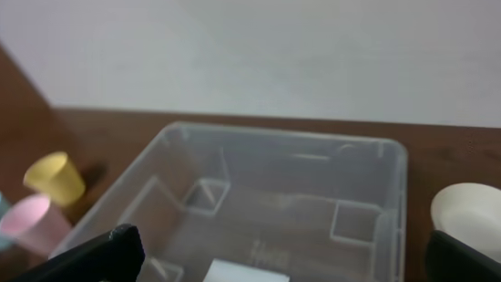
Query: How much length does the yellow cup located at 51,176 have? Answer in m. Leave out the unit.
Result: 0.112
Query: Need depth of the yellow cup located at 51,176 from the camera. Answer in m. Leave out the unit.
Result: 0.565
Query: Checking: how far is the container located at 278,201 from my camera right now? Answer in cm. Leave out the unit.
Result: 51.6
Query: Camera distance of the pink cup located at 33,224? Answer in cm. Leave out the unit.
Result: 48.9
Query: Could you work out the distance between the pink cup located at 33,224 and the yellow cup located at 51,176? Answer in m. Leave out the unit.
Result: 0.108
